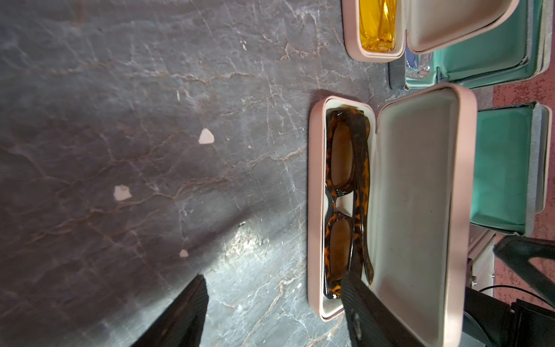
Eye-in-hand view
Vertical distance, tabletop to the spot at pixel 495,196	1.9 inches
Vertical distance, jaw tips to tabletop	1.6 inches
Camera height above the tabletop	4.7 inches
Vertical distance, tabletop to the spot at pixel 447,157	2.9 inches
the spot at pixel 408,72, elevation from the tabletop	0.6 inches
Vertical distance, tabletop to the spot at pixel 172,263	0.0 inches
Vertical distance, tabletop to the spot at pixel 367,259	1.2 inches
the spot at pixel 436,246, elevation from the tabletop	2.8 inches
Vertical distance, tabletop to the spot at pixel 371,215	1.1 inches
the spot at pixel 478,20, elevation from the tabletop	2.7 inches
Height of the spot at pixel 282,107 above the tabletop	0.0 inches
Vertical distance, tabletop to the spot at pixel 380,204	1.1 inches
